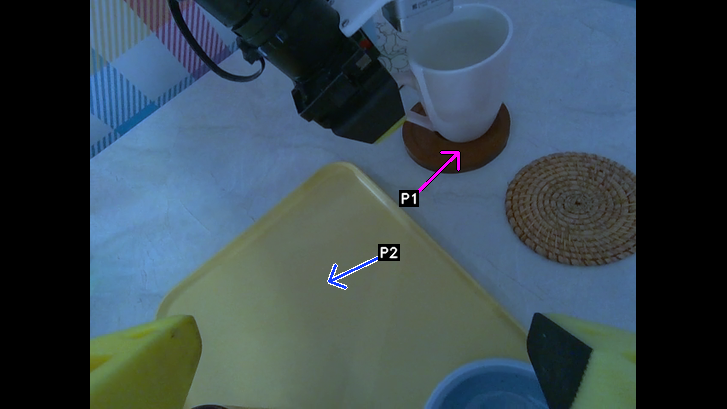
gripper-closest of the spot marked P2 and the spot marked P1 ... the spot marked P2
